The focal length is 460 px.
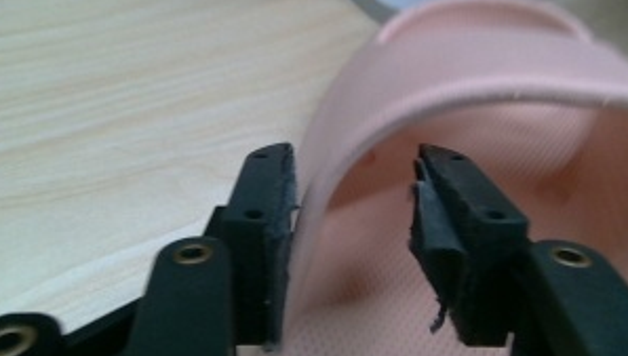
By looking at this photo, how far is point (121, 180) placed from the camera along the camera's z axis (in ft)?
0.550

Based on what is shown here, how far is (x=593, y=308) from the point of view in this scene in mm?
57

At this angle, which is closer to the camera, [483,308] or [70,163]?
[483,308]

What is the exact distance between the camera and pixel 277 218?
0.252 ft

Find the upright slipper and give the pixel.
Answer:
(542,119)

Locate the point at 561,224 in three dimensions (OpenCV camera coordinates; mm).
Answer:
(87, 16, 160)

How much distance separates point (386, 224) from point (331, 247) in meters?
0.022

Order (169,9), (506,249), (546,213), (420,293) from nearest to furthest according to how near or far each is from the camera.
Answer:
(506,249) < (420,293) < (546,213) < (169,9)

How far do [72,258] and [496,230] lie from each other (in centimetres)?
13.2

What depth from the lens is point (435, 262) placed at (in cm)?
7.8

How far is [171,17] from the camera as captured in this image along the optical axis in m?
0.233

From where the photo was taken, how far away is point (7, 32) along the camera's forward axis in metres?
0.216

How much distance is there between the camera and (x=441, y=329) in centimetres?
13.0

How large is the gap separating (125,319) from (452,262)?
52 millimetres

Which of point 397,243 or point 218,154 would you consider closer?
point 397,243

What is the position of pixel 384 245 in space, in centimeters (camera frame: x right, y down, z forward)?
(2.4, 2.2, 15.4)

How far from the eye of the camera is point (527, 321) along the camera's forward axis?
0.068 m

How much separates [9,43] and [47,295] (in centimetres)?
13.7
